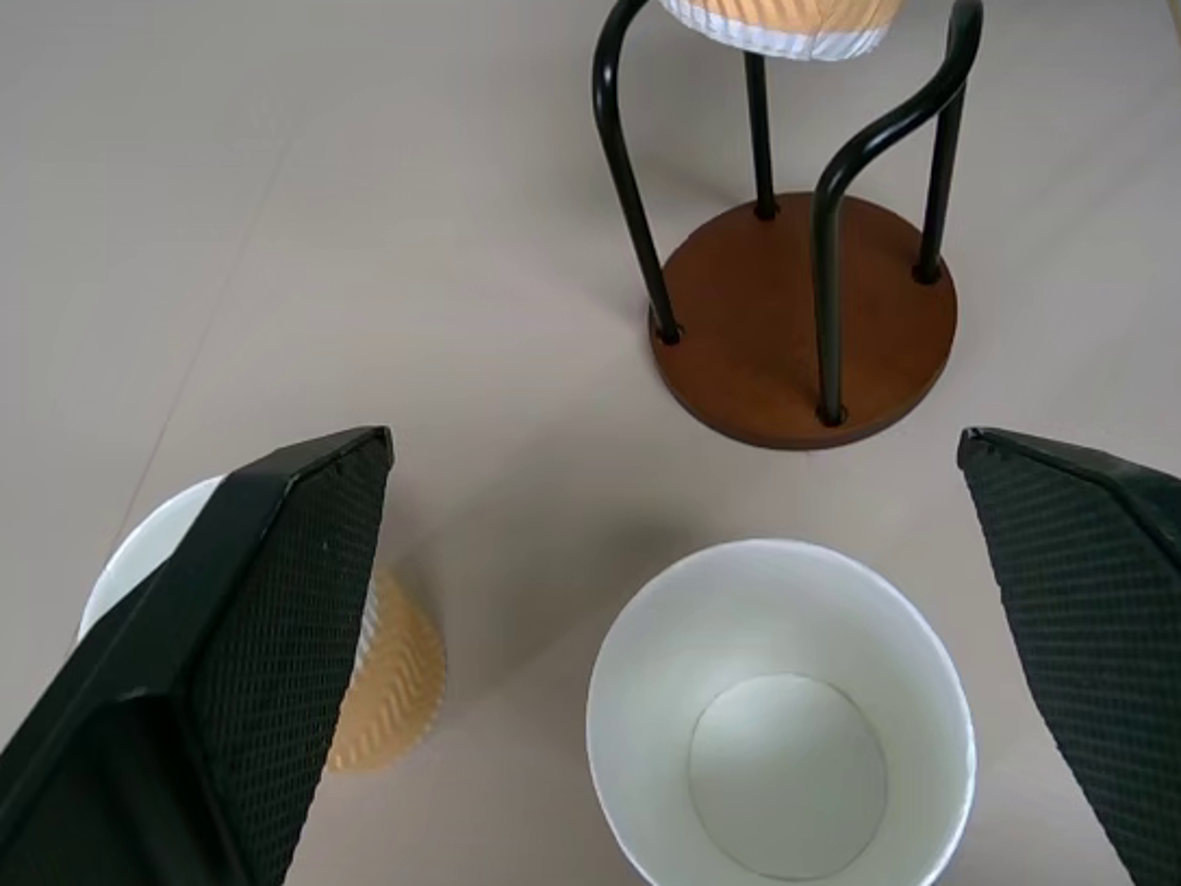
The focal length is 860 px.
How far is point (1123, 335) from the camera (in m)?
0.275
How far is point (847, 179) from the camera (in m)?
0.197
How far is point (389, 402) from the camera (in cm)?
32.9
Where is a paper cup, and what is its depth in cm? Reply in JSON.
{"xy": [784, 735], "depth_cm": 24.2}
